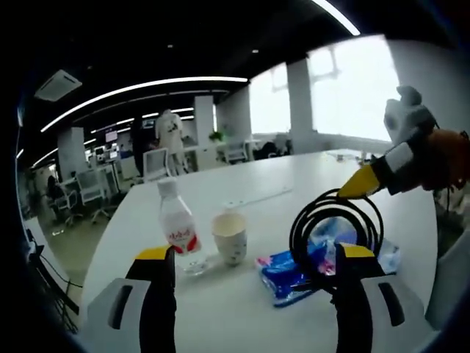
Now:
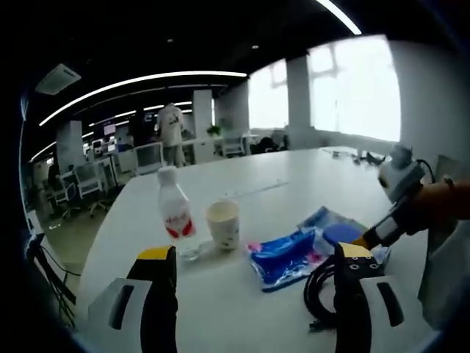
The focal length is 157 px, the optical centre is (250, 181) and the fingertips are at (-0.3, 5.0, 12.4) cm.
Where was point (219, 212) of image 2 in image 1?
[226, 226]
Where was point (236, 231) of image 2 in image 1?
[244, 244]
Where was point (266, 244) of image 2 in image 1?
[276, 256]
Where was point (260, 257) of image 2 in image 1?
[271, 271]
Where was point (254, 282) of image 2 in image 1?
[264, 297]
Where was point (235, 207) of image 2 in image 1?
[242, 219]
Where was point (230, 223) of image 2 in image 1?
[237, 237]
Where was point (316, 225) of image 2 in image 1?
[328, 234]
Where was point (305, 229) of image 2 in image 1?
[316, 239]
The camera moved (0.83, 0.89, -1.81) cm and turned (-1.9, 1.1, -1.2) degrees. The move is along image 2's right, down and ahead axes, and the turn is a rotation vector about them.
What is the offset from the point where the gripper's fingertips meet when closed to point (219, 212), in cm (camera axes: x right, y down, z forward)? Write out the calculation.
Match in image 1: (226, 226)
Lens distortion: small
Corrected for the turn = (226, 226) rotated by (1.9, -1.1, 1.2) degrees = (222, 220)
Parallax in y = 220 − 212 = 8 px, too small to triangulate
Depth ≈ 29.9 cm
Right of the camera = (x − centre x) × depth ÷ focal length = (219 − 250) × 29.9 ÷ 157 = -5.9 cm
Down from the camera = (y − centre y) × depth ÷ focal length = (212 − 181) × 29.9 ÷ 157 = 5.9 cm
From the fingertips = (right, down, depth) − fingertips = (-5.9, 5.9, 29.9) − (-0.3, 5.0, 12.4) = (-5.6, 0.9, 17.5) cm
Is that point where the fingertips would close? no
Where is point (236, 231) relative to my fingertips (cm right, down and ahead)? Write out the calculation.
Match in image 1: (244, 244)
Lens distortion: small
Corrected for the turn = (244, 244) rotated by (1.9, -1.1, 1.2) degrees = (240, 238)
Parallax in y = 238 − 231 = 7 px, too small to triangulate
Depth ≈ 27.9 cm
Right of the camera ≈ -2.7 cm
Down from the camera ≈ 9.2 cm
From the fingertips = (right, down, depth) − fingertips = (-2.7, 9.2, 27.9) − (-0.3, 5.0, 12.4) = (-2.4, 4.2, 15.5) cm
Is that point where the fingertips would close? no
